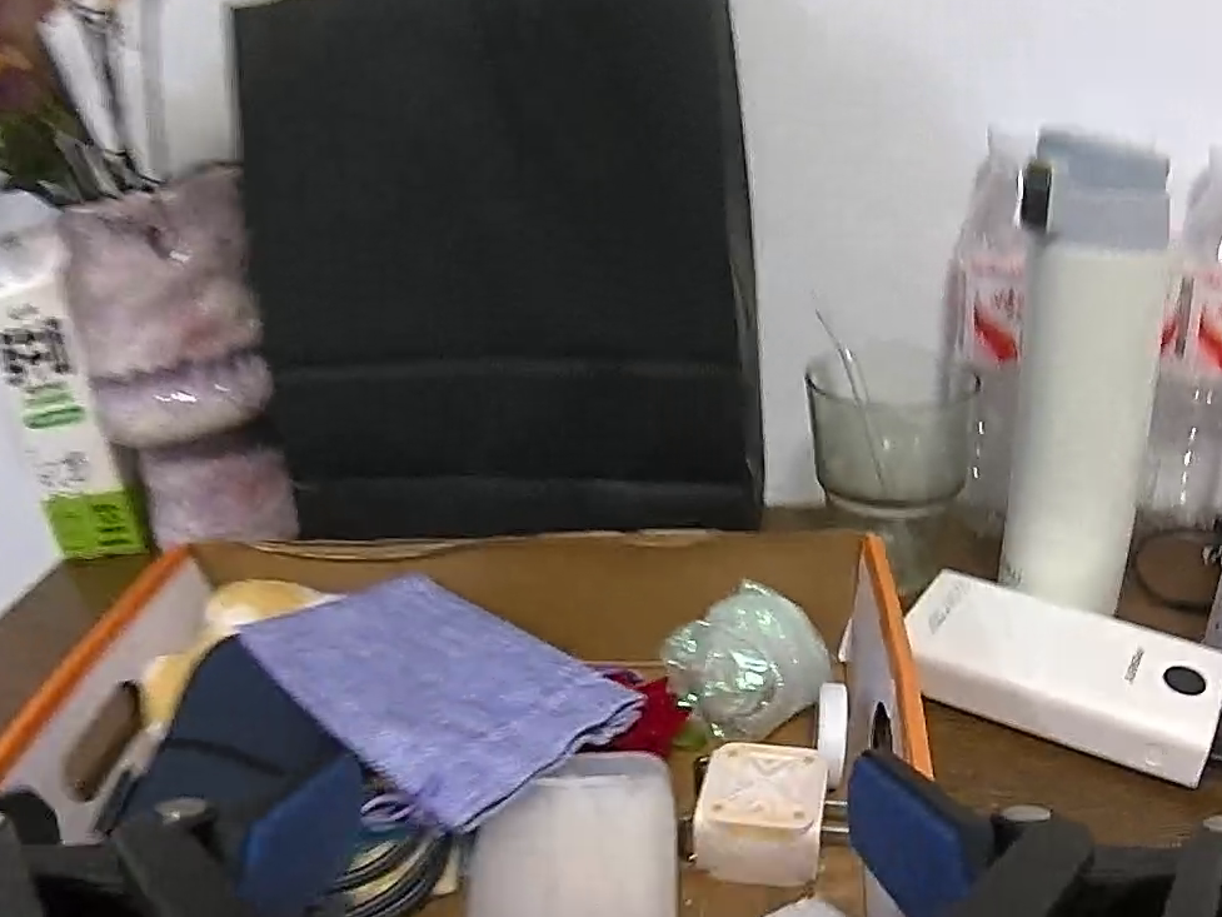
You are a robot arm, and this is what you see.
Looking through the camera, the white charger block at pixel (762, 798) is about 30 centimeters away.
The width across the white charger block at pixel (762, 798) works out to 4 centimeters.
